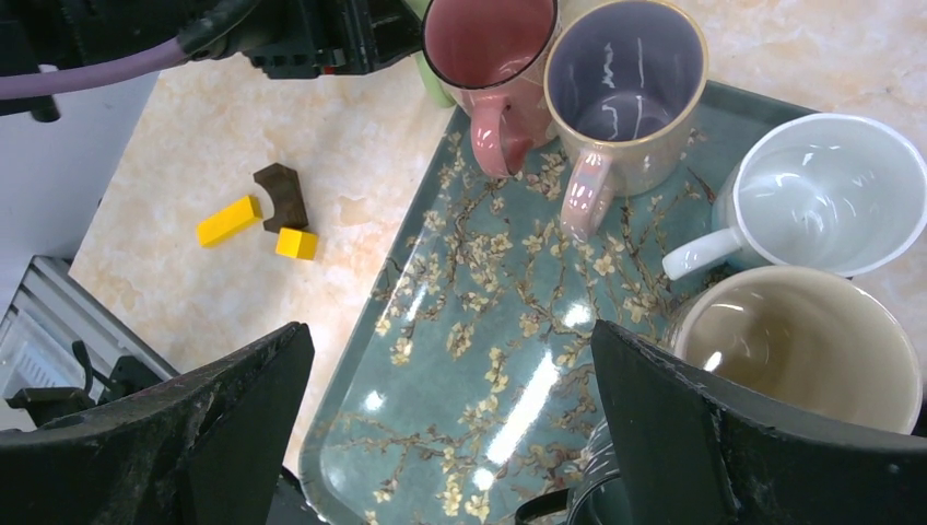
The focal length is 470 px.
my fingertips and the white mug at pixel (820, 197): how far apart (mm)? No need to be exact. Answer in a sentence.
The white mug at pixel (820, 197) is 301 mm away.
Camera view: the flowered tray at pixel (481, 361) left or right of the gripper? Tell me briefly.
Right, that's it.
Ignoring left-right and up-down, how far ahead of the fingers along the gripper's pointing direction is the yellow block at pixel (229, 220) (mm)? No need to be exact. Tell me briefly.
Something like 263 mm.
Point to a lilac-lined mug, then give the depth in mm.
(623, 77), 331 mm
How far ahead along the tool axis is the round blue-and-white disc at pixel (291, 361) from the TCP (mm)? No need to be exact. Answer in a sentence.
I don't see the round blue-and-white disc anywhere in the frame.
